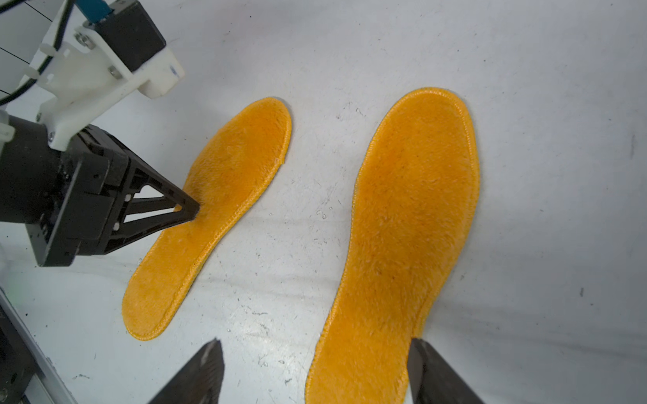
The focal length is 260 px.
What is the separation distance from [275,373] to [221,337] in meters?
0.05

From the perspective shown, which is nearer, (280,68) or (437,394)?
(437,394)

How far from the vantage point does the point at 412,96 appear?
0.657 ft

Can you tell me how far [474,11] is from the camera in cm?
20.5

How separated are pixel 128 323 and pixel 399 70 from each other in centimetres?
31.8

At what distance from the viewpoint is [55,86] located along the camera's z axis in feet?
0.46

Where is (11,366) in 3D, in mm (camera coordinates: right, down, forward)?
(-328, 161, 261)

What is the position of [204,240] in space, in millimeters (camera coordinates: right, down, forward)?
(-105, 31, 226)

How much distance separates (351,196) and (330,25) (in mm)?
154

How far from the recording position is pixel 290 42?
0.833 ft

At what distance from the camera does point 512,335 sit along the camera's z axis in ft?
0.51

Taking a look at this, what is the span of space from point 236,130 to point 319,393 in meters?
0.21

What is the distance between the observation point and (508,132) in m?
0.18

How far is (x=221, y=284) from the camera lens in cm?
21.8

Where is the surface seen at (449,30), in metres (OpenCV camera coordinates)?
(0.097, -0.124, 0.208)

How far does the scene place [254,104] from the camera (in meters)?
0.24

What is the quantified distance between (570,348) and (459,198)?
0.09 metres

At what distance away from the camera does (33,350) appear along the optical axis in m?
0.27

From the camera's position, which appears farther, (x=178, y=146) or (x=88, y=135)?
(x=178, y=146)

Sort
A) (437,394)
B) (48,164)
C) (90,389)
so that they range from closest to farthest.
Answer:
(437,394) → (48,164) → (90,389)

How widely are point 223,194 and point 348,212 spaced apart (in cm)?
11.3

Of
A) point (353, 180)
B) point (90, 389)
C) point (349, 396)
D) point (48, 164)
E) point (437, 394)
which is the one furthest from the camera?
point (90, 389)

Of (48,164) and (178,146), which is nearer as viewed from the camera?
(48,164)
